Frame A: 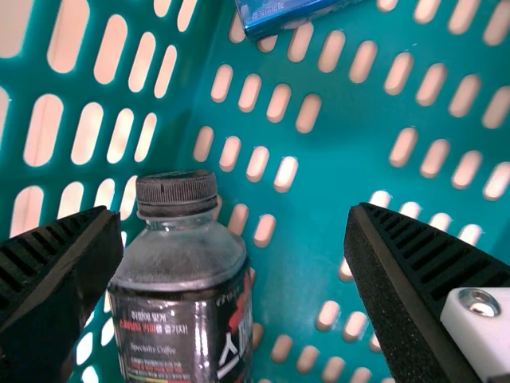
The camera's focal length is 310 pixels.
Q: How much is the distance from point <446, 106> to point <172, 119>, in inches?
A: Straight line: 5.8 inches.
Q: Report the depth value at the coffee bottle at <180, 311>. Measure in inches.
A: Estimated at 5.3 inches.
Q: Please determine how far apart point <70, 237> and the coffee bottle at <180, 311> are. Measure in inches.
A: approx 2.4 inches
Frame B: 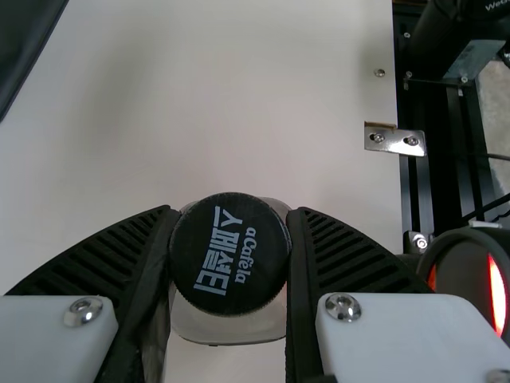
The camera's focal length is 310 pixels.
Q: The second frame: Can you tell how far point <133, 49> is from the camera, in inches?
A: Maybe 16.2 inches.
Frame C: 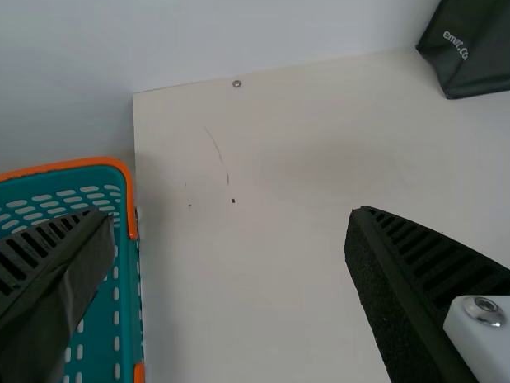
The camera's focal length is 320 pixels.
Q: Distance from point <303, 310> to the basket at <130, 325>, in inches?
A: Around 7.3 inches, point to point.
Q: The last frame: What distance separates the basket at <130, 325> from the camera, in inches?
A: 11.8 inches from the camera.
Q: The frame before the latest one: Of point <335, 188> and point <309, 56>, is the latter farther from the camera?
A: yes
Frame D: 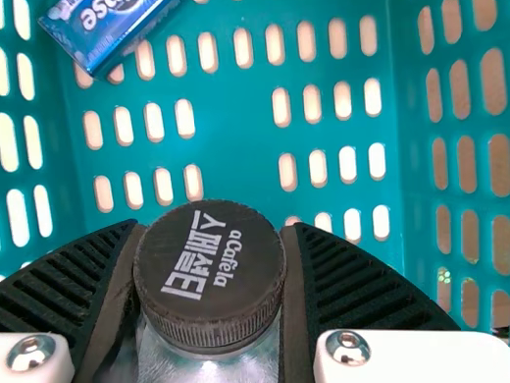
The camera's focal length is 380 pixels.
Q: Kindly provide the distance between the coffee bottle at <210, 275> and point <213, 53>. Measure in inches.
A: ~6.2 inches
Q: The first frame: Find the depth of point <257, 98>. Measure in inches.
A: The depth is 7.0 inches.
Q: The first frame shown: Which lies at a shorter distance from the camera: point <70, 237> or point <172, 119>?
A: Point <70, 237> is nearer the lens.
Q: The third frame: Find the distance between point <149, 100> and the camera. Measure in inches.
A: 20.0 inches, roughly.
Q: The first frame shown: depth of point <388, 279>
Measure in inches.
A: Looks like 3.1 inches.
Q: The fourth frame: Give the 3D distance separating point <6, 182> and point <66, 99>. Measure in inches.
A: My estimate is 2.7 inches.
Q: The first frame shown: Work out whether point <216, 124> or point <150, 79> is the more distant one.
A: Point <216, 124> is further away.
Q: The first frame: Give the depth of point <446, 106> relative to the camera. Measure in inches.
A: It's about 6.5 inches away.
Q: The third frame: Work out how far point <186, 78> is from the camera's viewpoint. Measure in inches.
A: 20.0 inches from the camera.
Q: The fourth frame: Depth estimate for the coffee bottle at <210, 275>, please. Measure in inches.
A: It's 3.6 inches away.
